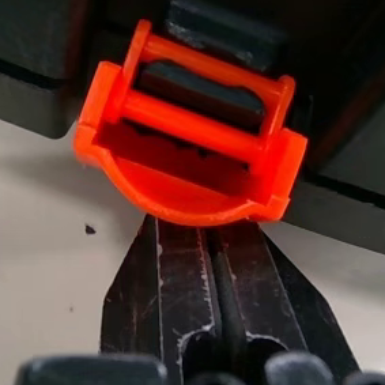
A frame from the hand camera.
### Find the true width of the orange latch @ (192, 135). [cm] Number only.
2.7

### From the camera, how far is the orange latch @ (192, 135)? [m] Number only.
0.069

